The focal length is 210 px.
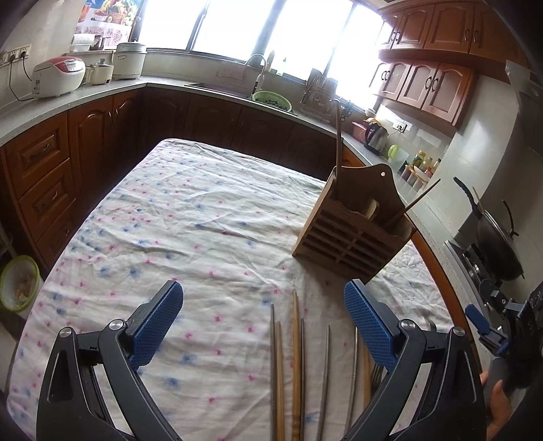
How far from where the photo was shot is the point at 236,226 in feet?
1.090

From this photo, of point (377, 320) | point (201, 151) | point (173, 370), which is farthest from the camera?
point (201, 151)

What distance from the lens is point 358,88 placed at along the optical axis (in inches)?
63.84

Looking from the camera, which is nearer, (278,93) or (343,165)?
(343,165)

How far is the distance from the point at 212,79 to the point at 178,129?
651 millimetres

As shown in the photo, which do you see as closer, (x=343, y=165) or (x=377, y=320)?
(x=377, y=320)

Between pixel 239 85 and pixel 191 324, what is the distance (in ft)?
6.019

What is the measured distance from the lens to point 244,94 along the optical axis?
4.953 ft

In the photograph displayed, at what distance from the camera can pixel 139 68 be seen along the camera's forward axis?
3.395 feet

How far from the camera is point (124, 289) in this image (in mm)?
190

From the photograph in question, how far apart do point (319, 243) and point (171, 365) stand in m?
0.251

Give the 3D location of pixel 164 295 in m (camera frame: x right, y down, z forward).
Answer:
(-0.047, 0.036, 0.090)

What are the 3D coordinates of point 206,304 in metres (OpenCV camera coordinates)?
(-0.062, 0.092, 0.219)

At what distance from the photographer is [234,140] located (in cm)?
132.4

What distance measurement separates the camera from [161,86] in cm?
104.6

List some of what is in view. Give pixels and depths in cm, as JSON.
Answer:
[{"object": "wooden holder", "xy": [353, 233], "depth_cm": 27.5}, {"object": "flowered tablecloth", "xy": [190, 217], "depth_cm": 31.4}, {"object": "chopsticks", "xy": [297, 359], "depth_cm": 19.6}]

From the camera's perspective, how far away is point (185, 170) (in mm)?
412

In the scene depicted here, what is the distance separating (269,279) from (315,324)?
8.7 centimetres
